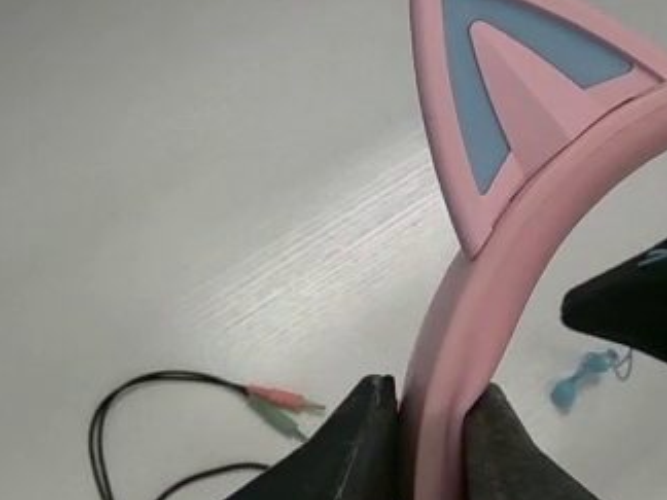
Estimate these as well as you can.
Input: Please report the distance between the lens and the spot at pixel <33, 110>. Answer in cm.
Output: approx. 53.6 cm
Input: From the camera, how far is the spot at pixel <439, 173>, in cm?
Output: approx. 13.4 cm
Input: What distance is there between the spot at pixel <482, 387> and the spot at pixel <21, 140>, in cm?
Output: approx. 46.1 cm
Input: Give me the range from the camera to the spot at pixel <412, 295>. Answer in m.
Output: approx. 0.511 m
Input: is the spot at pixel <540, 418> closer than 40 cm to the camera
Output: no
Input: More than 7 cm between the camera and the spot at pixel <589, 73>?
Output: yes
